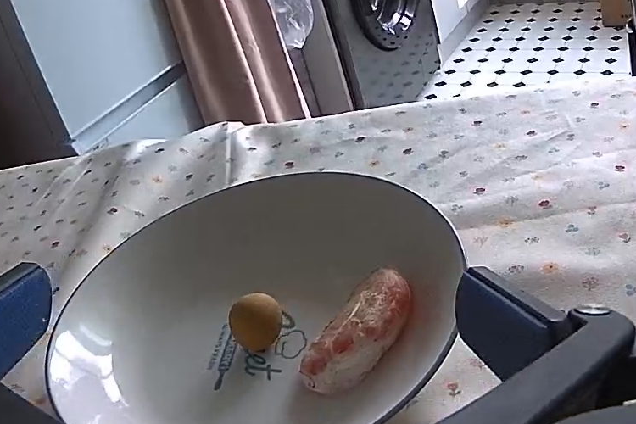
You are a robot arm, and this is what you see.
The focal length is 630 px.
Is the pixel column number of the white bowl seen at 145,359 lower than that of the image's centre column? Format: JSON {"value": "yes"}
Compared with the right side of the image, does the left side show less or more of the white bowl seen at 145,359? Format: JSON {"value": "more"}
